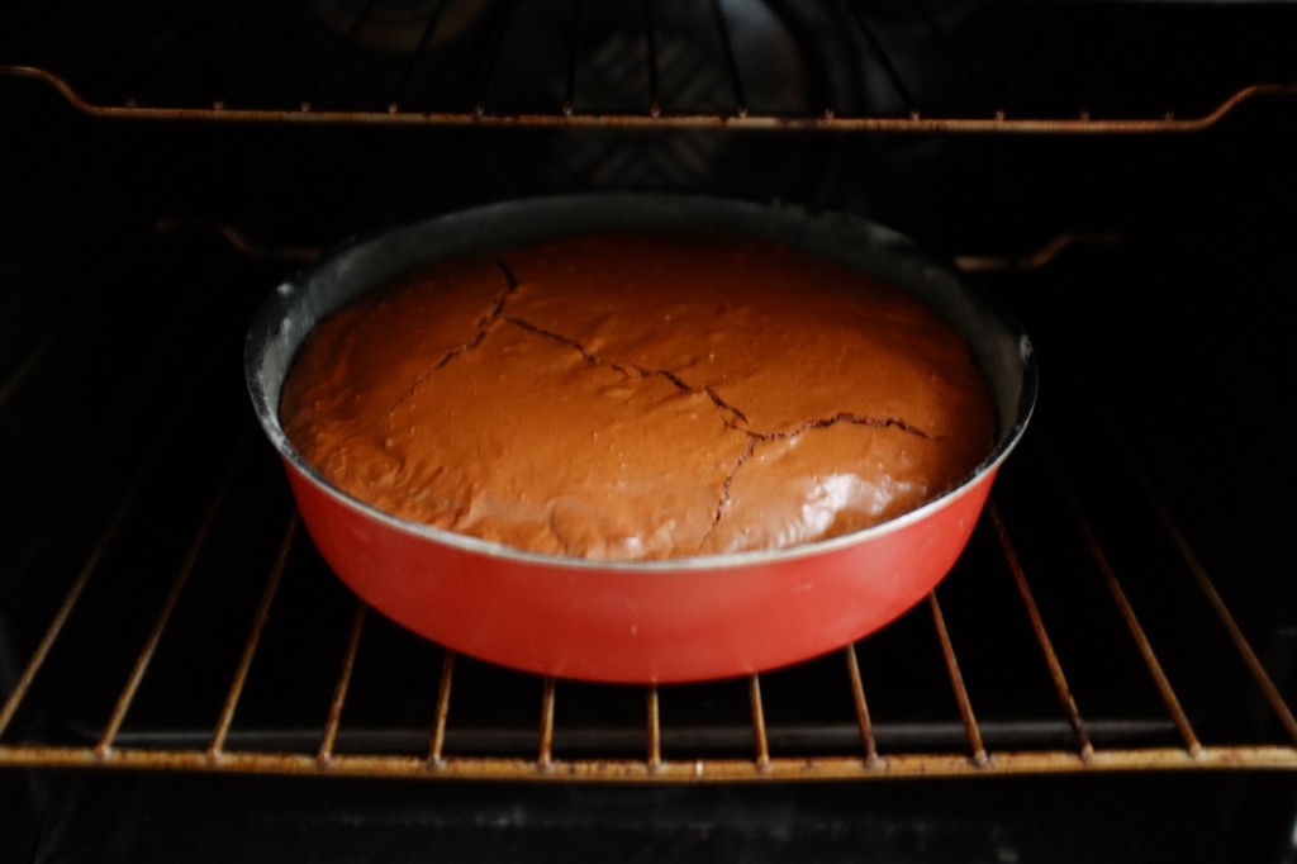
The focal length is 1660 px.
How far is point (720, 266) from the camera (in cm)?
63.9
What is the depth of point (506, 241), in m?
0.672
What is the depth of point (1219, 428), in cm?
60.2
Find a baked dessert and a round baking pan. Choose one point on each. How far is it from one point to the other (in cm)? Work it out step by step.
Baked dessert: pixel (640, 395), depth ~ 55.9 cm
Round baking pan: pixel (654, 590), depth ~ 49.3 cm
Difference across the image ~ 5.9 cm
Depth difference = 55.9 - 49.3 = 6.6 cm
Distance = sqrt(difference across the image**2 + depth difference**2) = sqrt(5.9**2 + 6.6**2) = 8.9 cm
